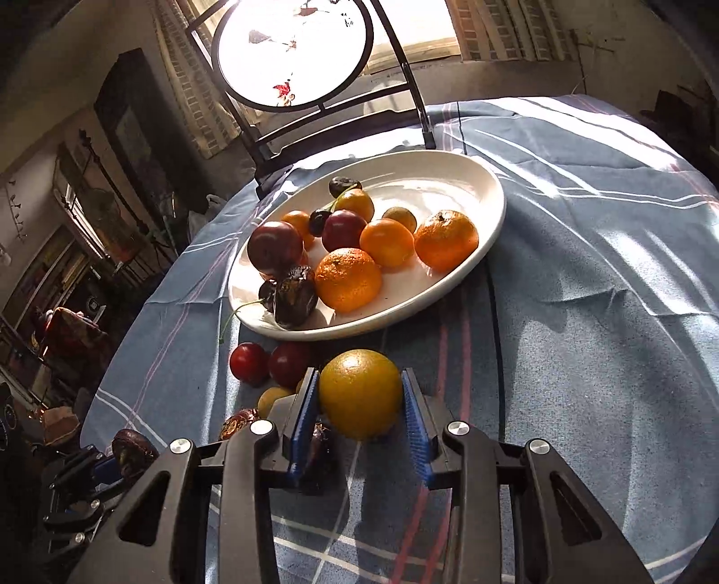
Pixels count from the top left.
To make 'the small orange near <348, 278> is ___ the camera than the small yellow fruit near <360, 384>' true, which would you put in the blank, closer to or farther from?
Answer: Farther from
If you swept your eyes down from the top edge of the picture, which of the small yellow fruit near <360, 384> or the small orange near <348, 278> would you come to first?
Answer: The small orange
